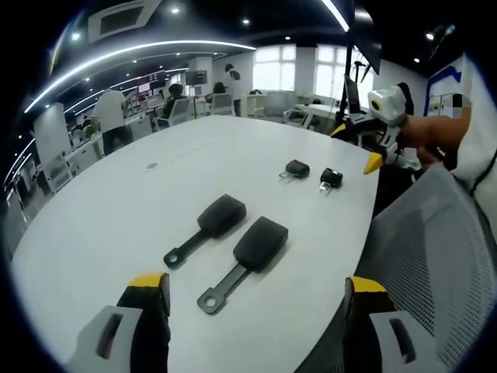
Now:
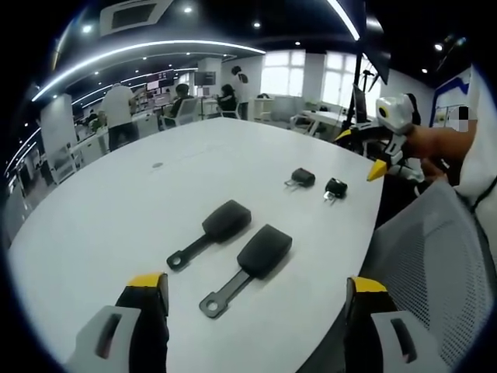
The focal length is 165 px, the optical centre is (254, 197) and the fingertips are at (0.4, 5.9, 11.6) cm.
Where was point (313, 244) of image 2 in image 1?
[310, 235]
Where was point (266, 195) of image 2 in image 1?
[261, 188]
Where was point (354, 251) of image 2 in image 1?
[352, 240]
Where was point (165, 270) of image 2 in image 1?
[164, 270]
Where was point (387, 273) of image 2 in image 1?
[387, 263]
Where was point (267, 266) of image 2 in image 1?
[264, 260]
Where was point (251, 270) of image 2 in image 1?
[248, 264]
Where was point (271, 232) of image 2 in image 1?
[266, 224]
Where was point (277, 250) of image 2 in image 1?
[274, 243]
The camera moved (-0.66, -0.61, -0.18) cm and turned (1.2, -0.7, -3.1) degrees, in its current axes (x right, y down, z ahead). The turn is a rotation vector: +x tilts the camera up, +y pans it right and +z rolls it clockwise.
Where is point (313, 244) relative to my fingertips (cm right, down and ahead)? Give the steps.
Match in image 1: (310, 235)
Lens distortion: small
With the camera's turn undone = (310, 235) rotated by (-1.2, 0.7, 3.1) degrees = (310, 242)
Shift in x = 310 − 313 = -3 px, too small to triangulate
Depth ≈ 25.1 cm
Right of the camera ≈ 9.6 cm
Down from the camera ≈ 7.7 cm
From the fingertips = (right, down, depth) − fingertips = (9.6, 7.7, 25.1) − (0.4, 5.9, 11.6) = (9.2, 1.8, 13.5) cm
Between the fingers? no
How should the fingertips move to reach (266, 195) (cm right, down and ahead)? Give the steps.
Match in image 1: (261, 188)
Lens distortion: small
With the camera's turn undone = (261, 188) rotated by (-1.2, 0.7, 3.1) degrees = (263, 192)
Shift in x = 263 − 266 = -3 px, too small to triangulate
Depth ≈ 35.0 cm
Right of the camera = (x − centre x) × depth ÷ focal length = (266 − 254) × 35.0 ÷ 165 = 2.5 cm
Down from the camera = (y − centre y) × depth ÷ focal length = (195 − 197) × 35.0 ÷ 165 = -0.4 cm
From the fingertips = (right, down, depth) − fingertips = (2.5, -0.4, 35.0) − (0.4, 5.9, 11.6) = (2.1, -6.3, 23.4) cm
Between the fingers? no
